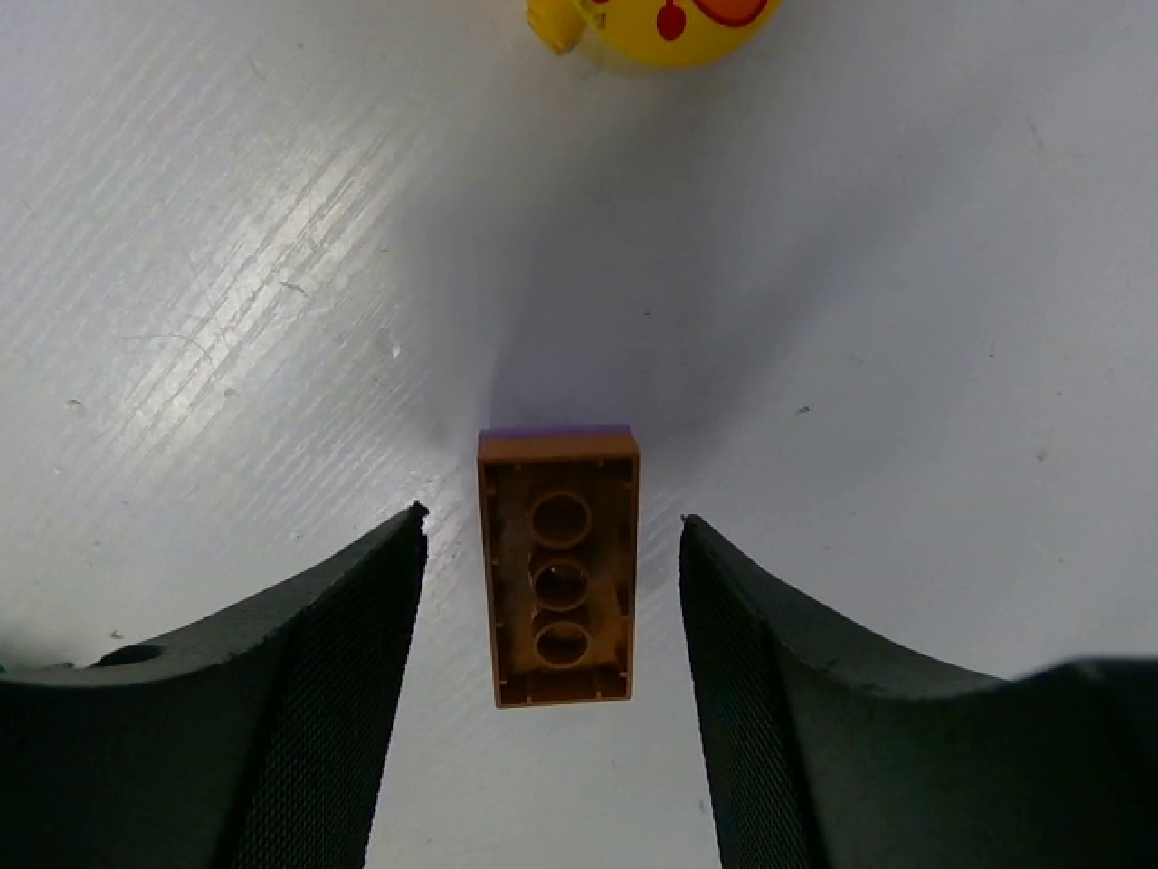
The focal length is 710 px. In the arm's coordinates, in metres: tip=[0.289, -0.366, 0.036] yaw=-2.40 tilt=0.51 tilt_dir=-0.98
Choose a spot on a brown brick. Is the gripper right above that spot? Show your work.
Brown brick: at (560, 563)
Where the gripper would land: (548, 523)
Gap right in the picture: about 0.002 m
Gap up in the picture: about -0.006 m
Picture right, in the arm's axes = (cos(yaw), sin(yaw)) = (cos(-2.40), sin(-2.40)) = (-0.737, -0.675)
Picture up, in the arm's axes = (-sin(yaw), cos(yaw)) = (0.675, -0.737)
Move = gap right * picture right + gap up * picture up = 0.002 * (-0.737, -0.675) + (-0.006) * (0.675, -0.737) = (-0.006, 0.003) m
Goal = tip + move = (0.289, -0.366) + (-0.006, 0.003) = (0.283, -0.363) m
Distance to move = sqrt((-0.006)^2 + 0.003^2) = 0.007 m
Lined up (within 0.02 m)? 0.007 < 0.02, so yes
